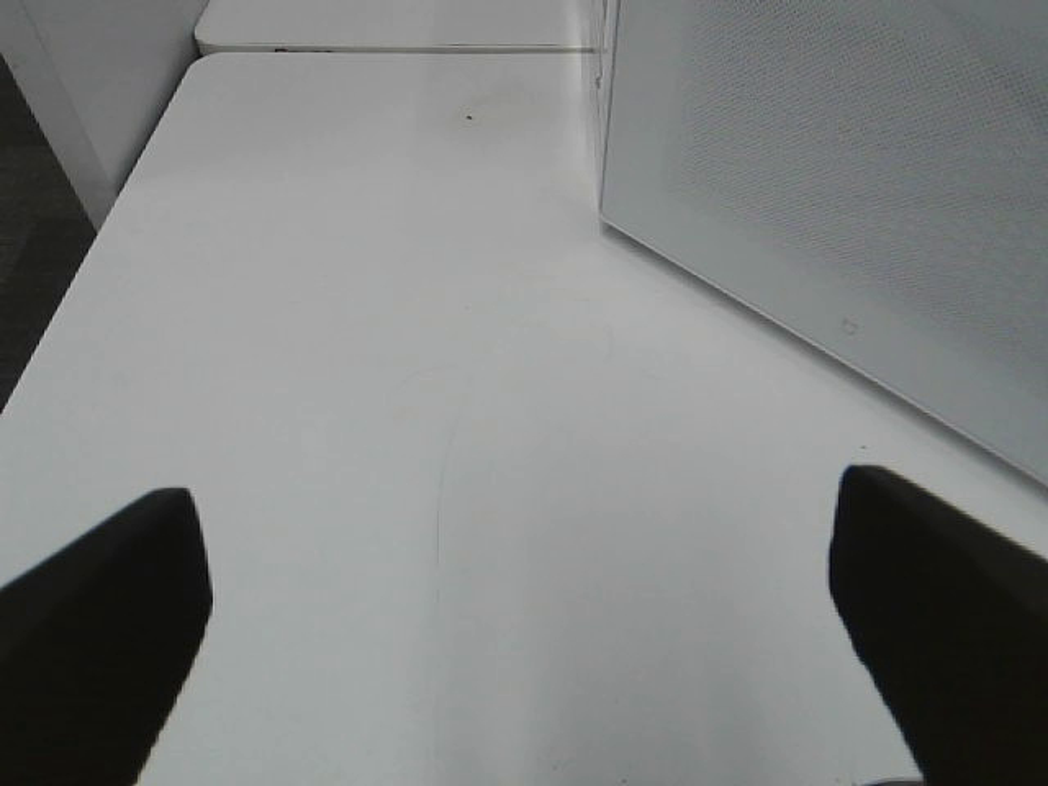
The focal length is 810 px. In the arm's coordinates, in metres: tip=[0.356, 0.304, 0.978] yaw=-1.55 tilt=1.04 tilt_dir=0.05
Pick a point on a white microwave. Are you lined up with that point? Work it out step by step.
White microwave: at (835, 159)
Where the gripper would land if lowered vertically: below the picture
Gap right in the picture ≈ 0.138 m
Gap up in the picture ≈ 0.243 m
Picture right, in the arm's axes = (cos(yaw), sin(yaw)) = (cos(-1.55), sin(-1.55)) = (0.021, -1.000)
Picture up, in the arm's axes = (-sin(yaw), cos(yaw)) = (1.000, 0.021)
Move = gap right × picture right + gap up × picture up = 0.138 × (0.021, -1.000) + 0.243 × (1.000, 0.021) = (0.246, -0.133) m
New position = tip + move = (0.356, 0.304) + (0.246, -0.133) = (0.602, 0.171) m
Length of the move = √(0.246² + (-0.133)²) = 0.280 m
Lined up (within 0.02 m)? 0.280 ≥ 0.02, so no
